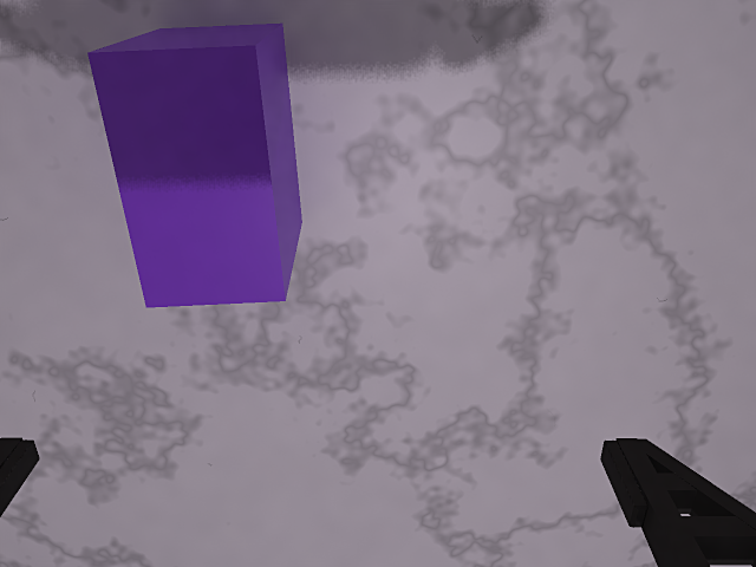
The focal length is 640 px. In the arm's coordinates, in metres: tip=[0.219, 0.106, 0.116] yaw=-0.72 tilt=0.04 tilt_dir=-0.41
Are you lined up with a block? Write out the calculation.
Block: pixel (203, 161)
Spot straight below the gripper: (340, 180)
Offset right in the picture ≈ -0.031 m
Offset up in the picture ≈ 0.025 m
Picture right, in the arm's axes = (cos(yaw), sin(yaw)) = (cos(-0.72), sin(-0.72)) = (0.752, -0.659)
Picture up, in the arm's axes = (-sin(yaw), cos(yaw)) = (0.659, 0.752)
Move = offset right * picture right + offset up * picture up = -0.031 * (0.752, -0.659) + 0.025 * (0.659, 0.752) = (-0.007, 0.039) m
New position = tip + move = (0.219, 0.106) + (-0.007, 0.039) = (0.212, 0.145) m
Length of the move = sqrt((-0.007)^2 + 0.039^2) = 0.040 m
Lined up (within 0.02 m)? 0.040 >= 0.02, so no
